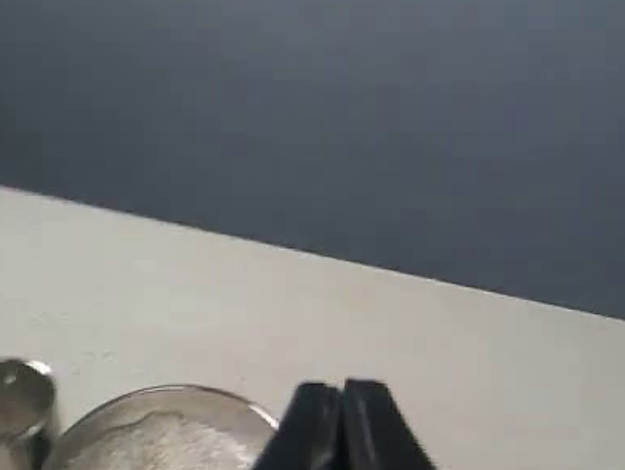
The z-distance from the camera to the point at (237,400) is 48.6cm.
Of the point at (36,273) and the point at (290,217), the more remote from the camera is the point at (290,217).
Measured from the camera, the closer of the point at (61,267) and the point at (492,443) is the point at (492,443).
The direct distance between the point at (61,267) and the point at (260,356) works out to 20.0cm.
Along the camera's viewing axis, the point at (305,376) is 60.5cm out.
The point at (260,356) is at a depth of 61.9cm.
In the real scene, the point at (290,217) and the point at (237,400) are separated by 54.8cm, point to point.
